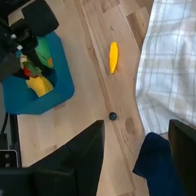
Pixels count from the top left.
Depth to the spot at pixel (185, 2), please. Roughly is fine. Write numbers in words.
thirty-four centimetres
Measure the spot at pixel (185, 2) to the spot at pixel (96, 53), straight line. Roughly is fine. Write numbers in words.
twenty centimetres
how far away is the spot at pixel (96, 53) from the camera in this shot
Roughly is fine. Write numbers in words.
forty-one centimetres
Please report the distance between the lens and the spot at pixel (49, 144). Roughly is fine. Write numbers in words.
forty-one centimetres
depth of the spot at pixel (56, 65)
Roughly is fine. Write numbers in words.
thirty-eight centimetres
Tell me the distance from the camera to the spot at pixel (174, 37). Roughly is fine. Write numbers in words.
thirty-three centimetres
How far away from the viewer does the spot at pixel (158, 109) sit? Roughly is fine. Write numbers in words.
thirty-one centimetres
